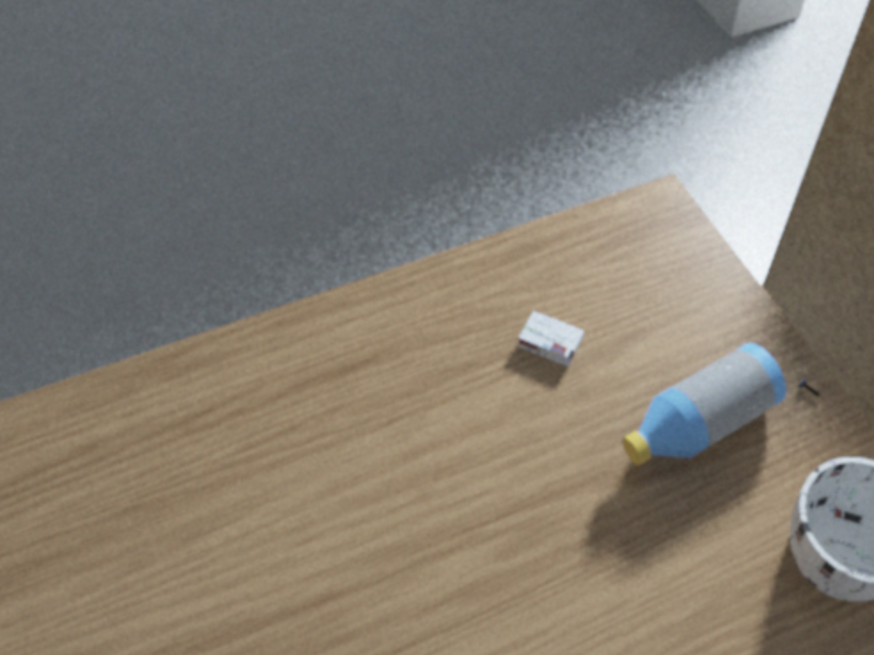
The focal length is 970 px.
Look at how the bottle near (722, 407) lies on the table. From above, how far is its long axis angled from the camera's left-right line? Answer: approximately 30°
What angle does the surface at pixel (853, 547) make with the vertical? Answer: approximately 90°
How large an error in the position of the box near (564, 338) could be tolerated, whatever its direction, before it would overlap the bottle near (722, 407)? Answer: approximately 0.102 metres
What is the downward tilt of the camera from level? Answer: approximately 55°
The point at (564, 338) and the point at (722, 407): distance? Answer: approximately 0.190 metres
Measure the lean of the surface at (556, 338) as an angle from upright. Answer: approximately 90°
